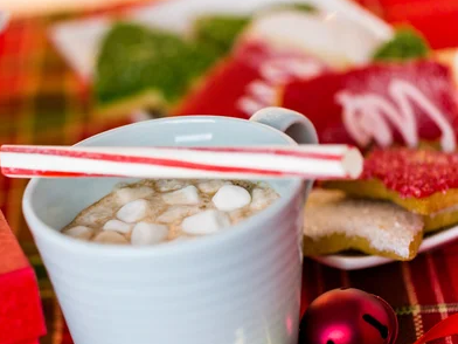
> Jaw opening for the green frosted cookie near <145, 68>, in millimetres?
That'd be about 60 mm.
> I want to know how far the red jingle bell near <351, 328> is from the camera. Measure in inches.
Estimated at 18.0 in.
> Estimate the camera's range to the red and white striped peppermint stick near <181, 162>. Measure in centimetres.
It's 42.8 cm away.
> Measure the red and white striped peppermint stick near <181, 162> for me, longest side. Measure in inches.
4.3 in.
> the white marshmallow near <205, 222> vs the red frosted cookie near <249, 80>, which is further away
the red frosted cookie
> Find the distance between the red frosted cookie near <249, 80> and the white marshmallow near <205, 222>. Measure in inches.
I get 9.1 in.
